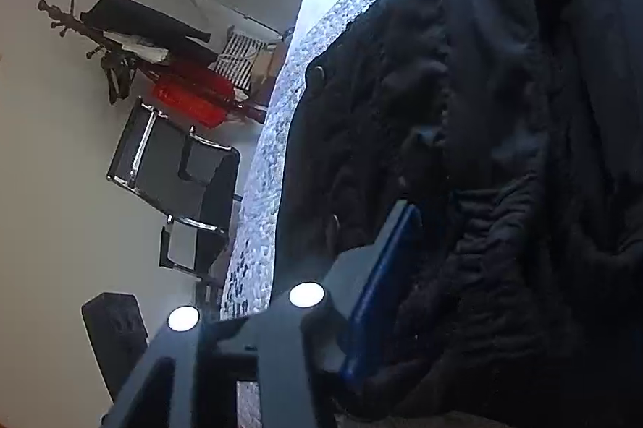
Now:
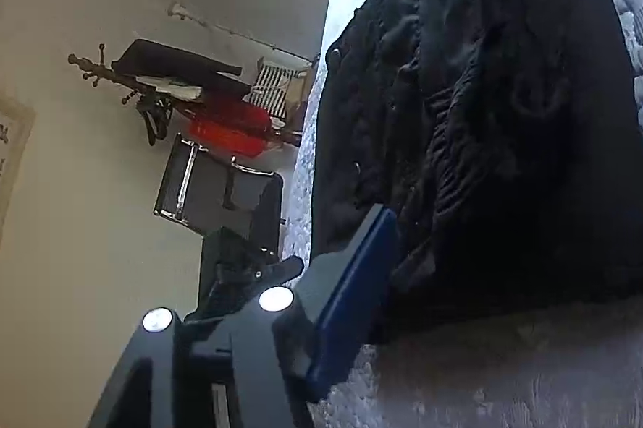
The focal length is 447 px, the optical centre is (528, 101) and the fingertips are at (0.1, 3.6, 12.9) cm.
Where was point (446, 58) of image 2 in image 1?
[489, 146]
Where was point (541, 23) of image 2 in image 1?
[605, 96]
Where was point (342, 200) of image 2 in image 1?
[317, 252]
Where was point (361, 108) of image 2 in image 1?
[348, 152]
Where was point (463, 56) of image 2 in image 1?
[515, 153]
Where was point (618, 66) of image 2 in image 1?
out of view
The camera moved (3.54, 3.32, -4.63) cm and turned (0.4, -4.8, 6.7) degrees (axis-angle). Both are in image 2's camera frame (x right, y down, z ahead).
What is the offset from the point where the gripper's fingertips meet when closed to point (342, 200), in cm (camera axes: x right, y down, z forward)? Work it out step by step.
Same point in image 1: (317, 252)
Lens distortion: too large to triangulate
Estimated depth ≈ 27.4 cm
Right of the camera ≈ -12.3 cm
Down from the camera ≈ 6.6 cm
Offset = (right, down, depth) − fingertips = (-12.3, 6.6, 27.4) − (0.1, 3.6, 12.9) = (-12.4, 3.0, 14.5) cm
Would the fingertips close on that exact spot? no
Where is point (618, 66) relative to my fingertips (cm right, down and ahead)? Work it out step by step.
Same point in image 1: out of view, so can't triangulate
Estimated depth ≈ 18.8 cm
Right of the camera = (x − centre x) × depth / focal length = (618 − 528) × 18.8 / 447 = 3.8 cm
Down from the camera = (y − centre y) × depth / focal length = (66 − 101) × 18.8 / 447 = -1.5 cm
Offset = (right, down, depth) − fingertips = (3.8, -1.5, 18.8) − (0.1, 3.6, 12.9) = (3.7, -5.1, 5.9) cm
Would the fingertips close on that exact spot? no
